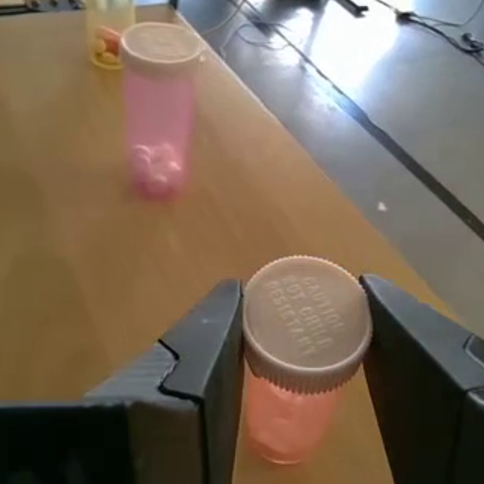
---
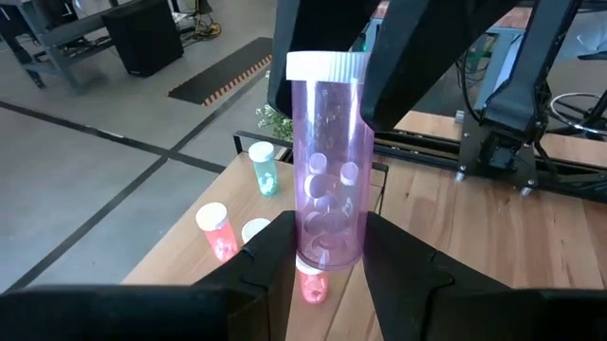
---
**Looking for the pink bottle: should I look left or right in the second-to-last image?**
left

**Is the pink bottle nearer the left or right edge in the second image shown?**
left

